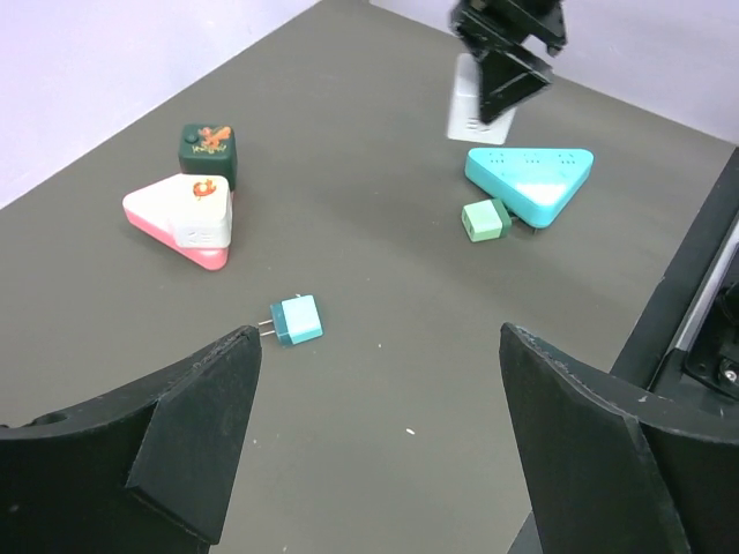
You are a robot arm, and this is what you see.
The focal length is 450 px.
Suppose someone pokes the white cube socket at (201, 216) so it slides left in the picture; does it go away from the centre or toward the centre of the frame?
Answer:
away from the centre
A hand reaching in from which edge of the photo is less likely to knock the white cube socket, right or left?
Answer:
right
